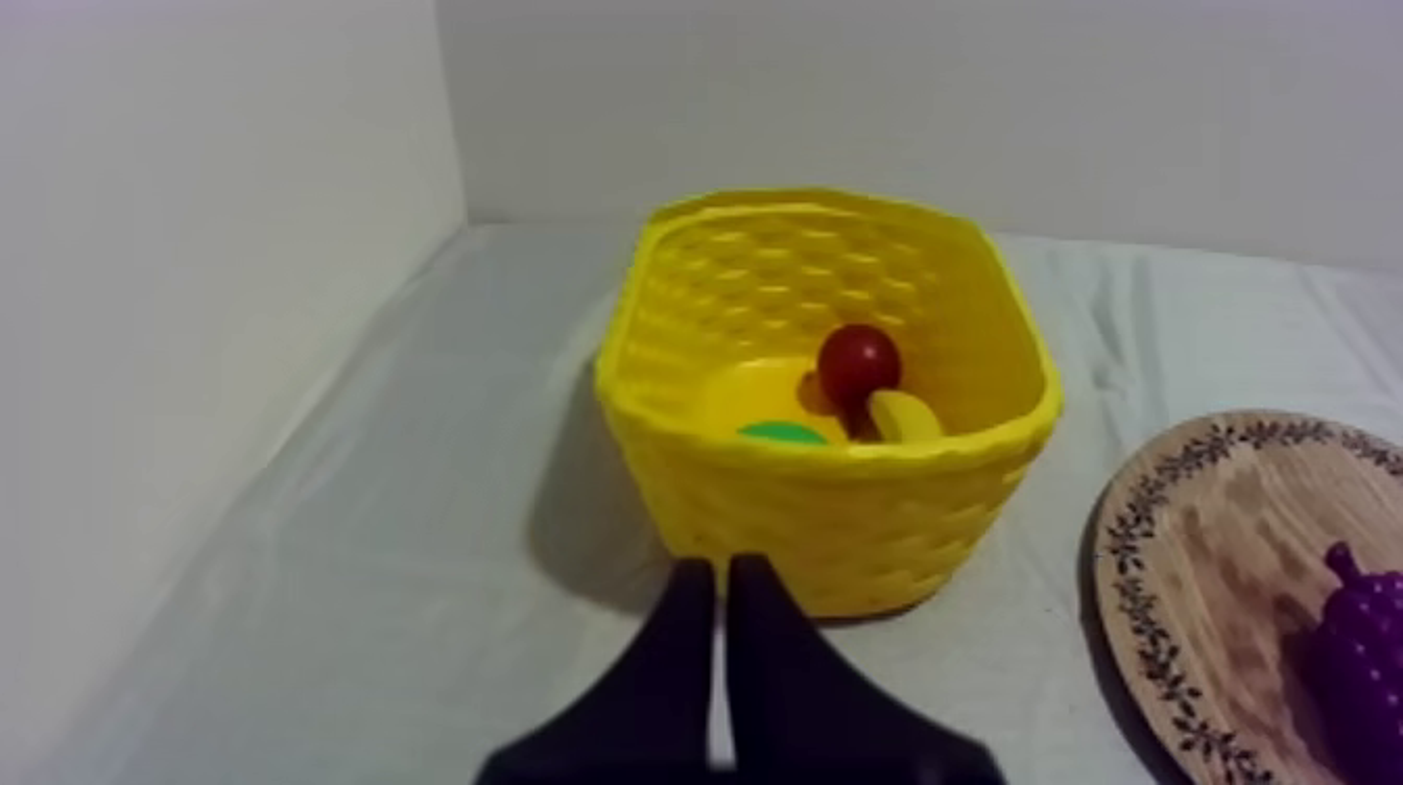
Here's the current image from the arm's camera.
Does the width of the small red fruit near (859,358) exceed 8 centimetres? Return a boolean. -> False
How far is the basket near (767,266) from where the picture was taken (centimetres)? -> The basket near (767,266) sits about 49.6 centimetres away.
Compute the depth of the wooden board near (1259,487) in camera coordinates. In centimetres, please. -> 39.5 centimetres.
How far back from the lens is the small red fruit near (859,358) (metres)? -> 0.461 metres, roughly.
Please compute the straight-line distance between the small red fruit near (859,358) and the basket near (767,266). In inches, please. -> Around 3.3 inches.
